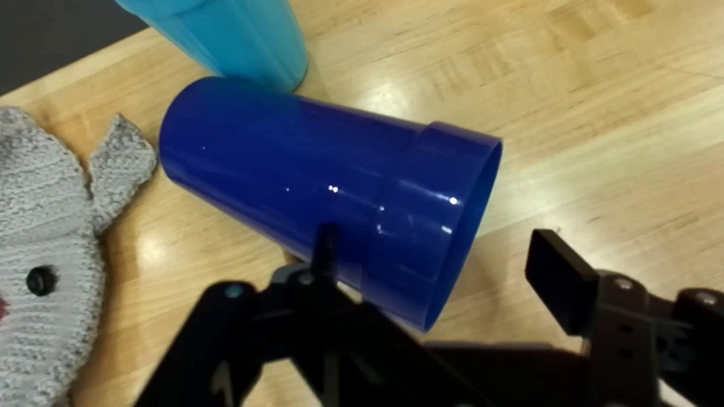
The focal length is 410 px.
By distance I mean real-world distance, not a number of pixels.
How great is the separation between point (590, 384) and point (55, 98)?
1.205 ft

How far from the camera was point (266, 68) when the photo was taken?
22.3 centimetres

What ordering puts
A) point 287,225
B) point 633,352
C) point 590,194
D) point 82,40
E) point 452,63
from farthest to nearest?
1. point 82,40
2. point 452,63
3. point 590,194
4. point 287,225
5. point 633,352

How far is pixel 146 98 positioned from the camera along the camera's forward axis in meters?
0.287

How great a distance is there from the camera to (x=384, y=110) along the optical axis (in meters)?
0.254

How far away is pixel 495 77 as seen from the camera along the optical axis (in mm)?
243

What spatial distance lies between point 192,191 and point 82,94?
0.166 metres

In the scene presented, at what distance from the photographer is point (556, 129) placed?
228 millimetres

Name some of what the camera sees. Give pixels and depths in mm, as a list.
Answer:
- desk [599,112]: 225 mm

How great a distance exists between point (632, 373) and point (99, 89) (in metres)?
0.343

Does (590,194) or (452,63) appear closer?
(590,194)

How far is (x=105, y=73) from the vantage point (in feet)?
0.981

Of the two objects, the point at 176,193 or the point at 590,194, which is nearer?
the point at 590,194

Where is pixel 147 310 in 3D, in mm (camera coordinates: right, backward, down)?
(-132, -254, 66)

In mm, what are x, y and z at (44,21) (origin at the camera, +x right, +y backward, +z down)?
(-250, -326, -143)

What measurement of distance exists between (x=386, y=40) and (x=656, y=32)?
5.95 inches

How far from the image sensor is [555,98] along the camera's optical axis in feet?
0.761

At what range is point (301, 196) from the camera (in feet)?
0.521
